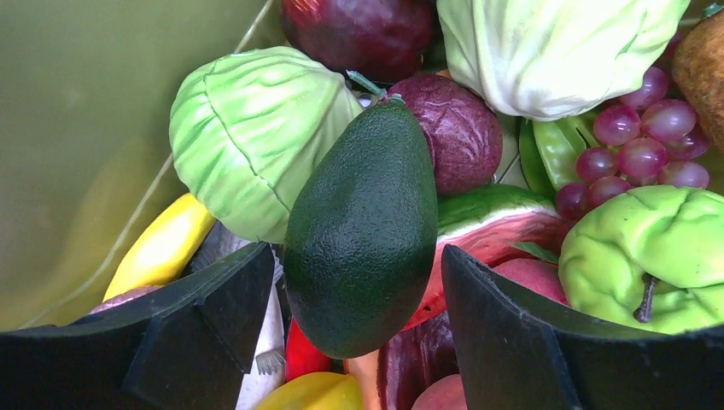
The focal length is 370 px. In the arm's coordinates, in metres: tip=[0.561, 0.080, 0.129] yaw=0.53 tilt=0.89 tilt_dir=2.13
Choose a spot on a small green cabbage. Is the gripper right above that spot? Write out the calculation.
Small green cabbage: at (549, 55)
Where the gripper would land: (355, 250)
Offset right in the picture ~ 0.071 m
Offset up in the picture ~ 0.071 m
Picture right, in the arm's axes = (cos(yaw), sin(yaw)) = (cos(0.53), sin(0.53)) = (0.863, 0.506)
Picture up, in the arm's axes = (-sin(yaw), cos(yaw)) = (-0.506, 0.863)
Move = offset right * picture right + offset up * picture up = 0.071 * (0.863, 0.506) + 0.071 * (-0.506, 0.863) = (0.025, 0.097) m
Goal = tip + move = (0.561, 0.080) + (0.025, 0.097) = (0.586, 0.177) m
Length of the move = sqrt(0.025**2 + 0.097**2) = 0.100 m
Lined up (within 0.02 m)? 0.100 >= 0.02, so no
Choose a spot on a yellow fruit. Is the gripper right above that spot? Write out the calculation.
Yellow fruit: at (323, 390)
Where the gripper would land: (355, 250)
Offset right in the picture ~ -0.019 m
Offset up in the picture ~ -0.076 m
Picture right, in the arm's axes = (cos(yaw), sin(yaw)) = (cos(0.53), sin(0.53)) = (0.863, 0.506)
Picture up, in the arm's axes = (-sin(yaw), cos(yaw)) = (-0.506, 0.863)
Move = offset right * picture right + offset up * picture up = -0.019 * (0.863, 0.506) + (-0.076) * (-0.506, 0.863) = (0.022, -0.075) m
Goal = tip + move = (0.561, 0.080) + (0.022, -0.075) = (0.583, 0.005) m
Length of the move = sqrt(0.022**2 + (-0.075)**2) = 0.078 m
Lined up (within 0.02 m)? 0.078 >= 0.02, so no
